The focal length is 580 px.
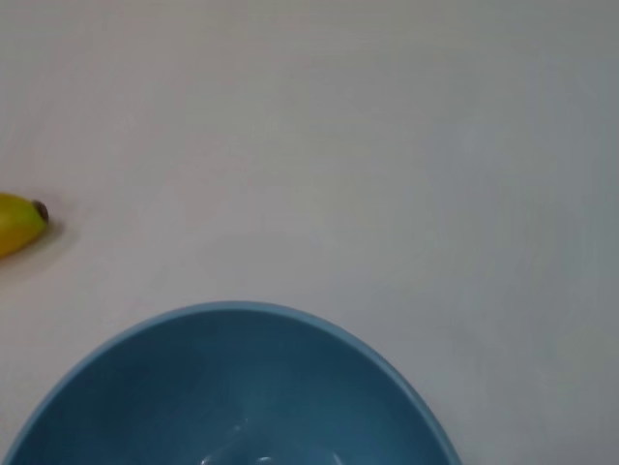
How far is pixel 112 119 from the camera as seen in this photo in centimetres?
33.2

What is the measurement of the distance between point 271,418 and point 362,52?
0.653ft

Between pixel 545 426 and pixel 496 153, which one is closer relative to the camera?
pixel 545 426

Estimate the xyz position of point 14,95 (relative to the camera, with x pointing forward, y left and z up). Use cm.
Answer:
(35.5, 18.1, 8.3)

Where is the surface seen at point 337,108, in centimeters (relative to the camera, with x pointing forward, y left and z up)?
(30.8, -1.1, 6.6)

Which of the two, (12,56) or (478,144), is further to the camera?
(12,56)

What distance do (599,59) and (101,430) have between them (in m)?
0.278

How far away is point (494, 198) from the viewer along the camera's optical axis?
0.887 ft

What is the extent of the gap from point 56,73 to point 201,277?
17.5 centimetres

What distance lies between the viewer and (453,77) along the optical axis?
11.92 inches

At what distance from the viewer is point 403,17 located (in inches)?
12.80

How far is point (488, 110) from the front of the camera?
0.291 metres

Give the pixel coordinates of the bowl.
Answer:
[233,388]

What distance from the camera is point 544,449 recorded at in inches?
8.77

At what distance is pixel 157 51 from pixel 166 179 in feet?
0.296

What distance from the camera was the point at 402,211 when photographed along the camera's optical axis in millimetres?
276

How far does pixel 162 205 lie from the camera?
30.1 cm
